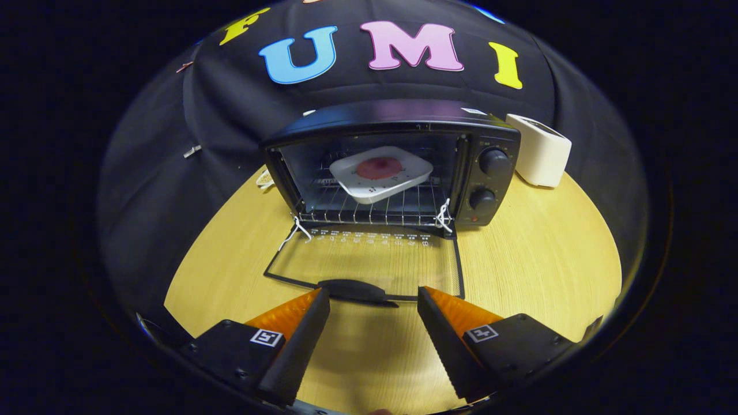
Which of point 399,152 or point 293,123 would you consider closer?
point 293,123

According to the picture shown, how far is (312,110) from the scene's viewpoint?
59.2cm

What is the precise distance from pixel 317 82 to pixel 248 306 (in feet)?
2.559

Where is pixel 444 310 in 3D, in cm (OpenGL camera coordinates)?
(4.5, -7.1, -10.1)

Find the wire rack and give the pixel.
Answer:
(369, 207)

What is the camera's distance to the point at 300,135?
0.187 meters

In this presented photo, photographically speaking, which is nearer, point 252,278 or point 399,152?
point 252,278

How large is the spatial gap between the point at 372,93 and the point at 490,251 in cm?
66.9

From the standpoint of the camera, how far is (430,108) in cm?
21.7

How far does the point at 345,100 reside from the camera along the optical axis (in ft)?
1.868

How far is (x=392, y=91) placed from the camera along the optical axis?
539mm

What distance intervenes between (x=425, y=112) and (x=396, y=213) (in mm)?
164

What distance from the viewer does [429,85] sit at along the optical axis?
505 millimetres

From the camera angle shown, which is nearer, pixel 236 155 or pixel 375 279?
pixel 375 279

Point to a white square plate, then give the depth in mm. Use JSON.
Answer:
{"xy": [380, 173], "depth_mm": 290}

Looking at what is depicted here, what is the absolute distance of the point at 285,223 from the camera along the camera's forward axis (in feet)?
1.149

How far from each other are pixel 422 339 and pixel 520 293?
0.156 metres

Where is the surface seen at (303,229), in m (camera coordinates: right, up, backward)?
(-0.105, -0.024, -0.267)

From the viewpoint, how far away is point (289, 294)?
0.769ft
